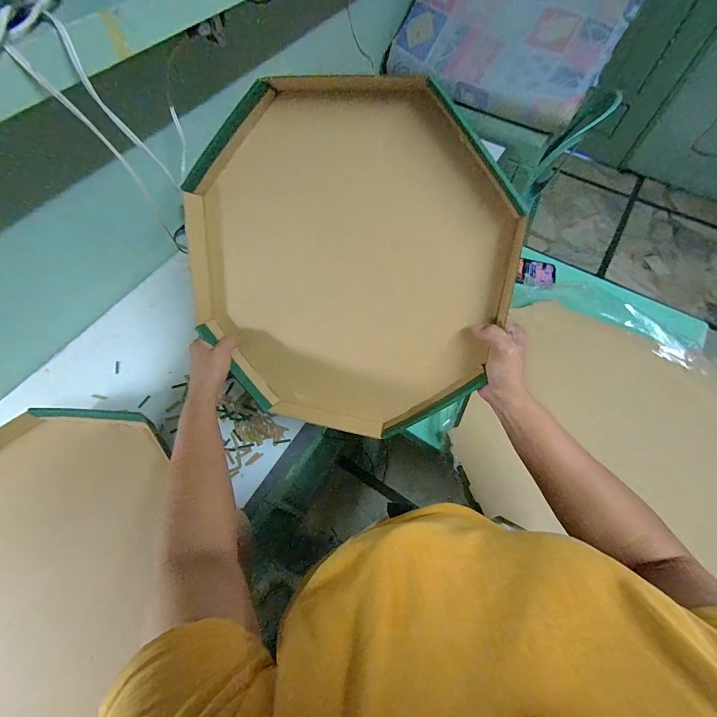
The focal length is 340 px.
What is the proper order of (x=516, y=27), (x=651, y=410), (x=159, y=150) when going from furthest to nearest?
1. (x=516, y=27)
2. (x=651, y=410)
3. (x=159, y=150)

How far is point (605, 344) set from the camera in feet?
2.580

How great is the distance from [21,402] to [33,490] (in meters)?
0.259

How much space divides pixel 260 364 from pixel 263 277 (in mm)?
133

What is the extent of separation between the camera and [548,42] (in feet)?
3.458

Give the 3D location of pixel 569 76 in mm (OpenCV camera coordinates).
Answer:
(607, -810, 992)

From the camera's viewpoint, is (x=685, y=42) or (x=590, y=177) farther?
(x=590, y=177)

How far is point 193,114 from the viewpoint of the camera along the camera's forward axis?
2.234 ft

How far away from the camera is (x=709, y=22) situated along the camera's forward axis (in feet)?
5.617

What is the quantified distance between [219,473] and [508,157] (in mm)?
1263

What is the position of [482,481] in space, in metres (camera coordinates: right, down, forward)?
(0.216, 0.213, 0.598)

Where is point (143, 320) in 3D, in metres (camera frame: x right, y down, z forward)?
(-0.493, -0.088, 0.791)

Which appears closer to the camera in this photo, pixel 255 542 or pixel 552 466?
pixel 552 466

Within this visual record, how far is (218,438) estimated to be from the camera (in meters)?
0.433

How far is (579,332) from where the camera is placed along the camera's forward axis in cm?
81.1

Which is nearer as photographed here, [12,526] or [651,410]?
[12,526]

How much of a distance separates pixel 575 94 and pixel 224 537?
1407 millimetres

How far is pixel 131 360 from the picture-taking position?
75.9cm

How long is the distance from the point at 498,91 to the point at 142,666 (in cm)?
150.0

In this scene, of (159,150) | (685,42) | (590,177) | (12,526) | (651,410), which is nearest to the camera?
(12,526)

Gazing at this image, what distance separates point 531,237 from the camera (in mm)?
1906

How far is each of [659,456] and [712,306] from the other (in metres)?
1.504

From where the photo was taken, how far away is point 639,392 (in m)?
0.786
